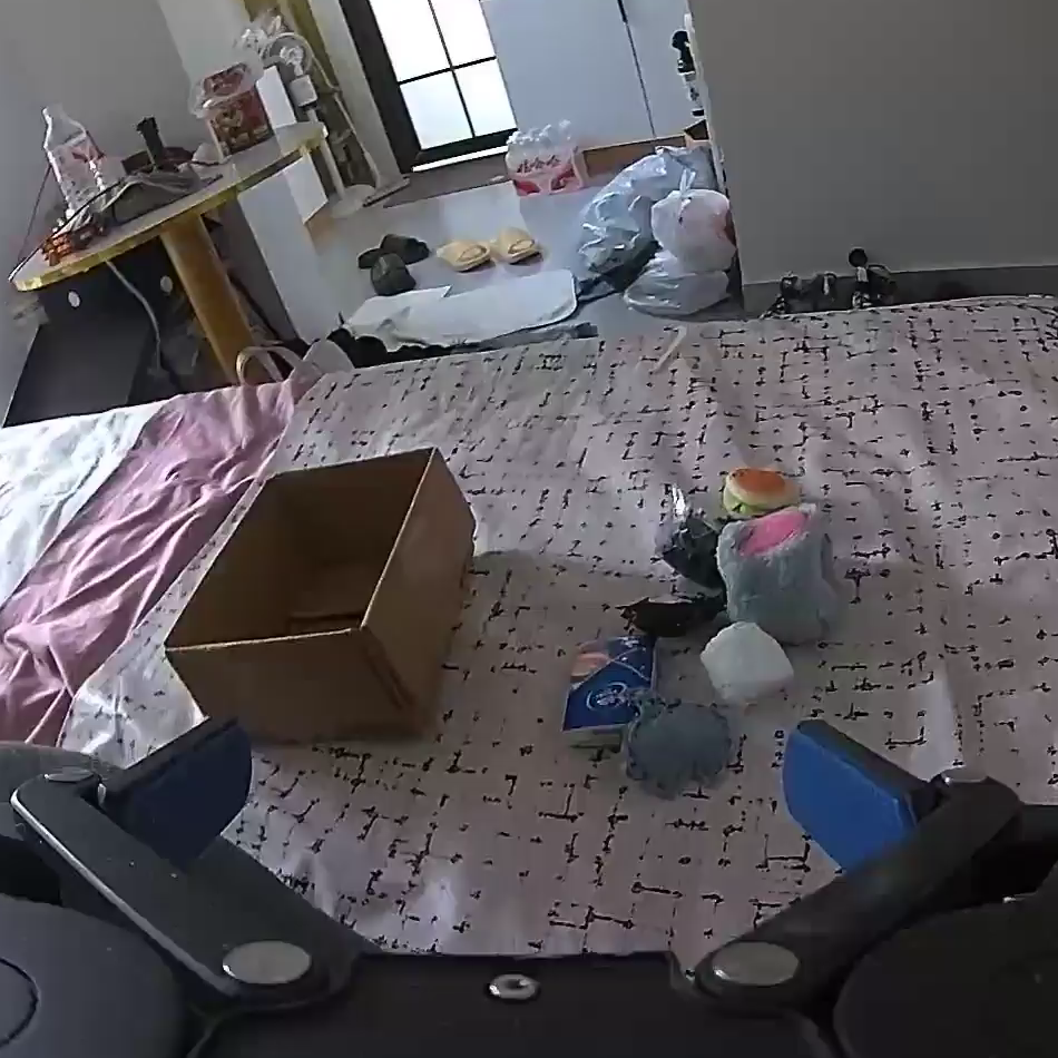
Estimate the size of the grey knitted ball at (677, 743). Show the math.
Actual size ~ 5.3 cm
Opposite edges: (666, 794), (687, 701)
Size in pixels = sqrt((687 - 666)**2 + (794 - 701)**2) = 95 px
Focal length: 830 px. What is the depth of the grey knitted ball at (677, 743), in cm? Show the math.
Distance from the camera = focal length * actual size / size in pixels = 830 * 5.3 / 95 = 46.3 cm
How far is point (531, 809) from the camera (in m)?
0.45
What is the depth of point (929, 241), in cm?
152.9
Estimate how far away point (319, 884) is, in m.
0.44
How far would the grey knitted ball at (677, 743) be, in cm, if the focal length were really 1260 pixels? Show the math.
Distance from the camera = focal length * actual size / size in pixels = 1260 * 5.3 / 95 = 70.3 cm
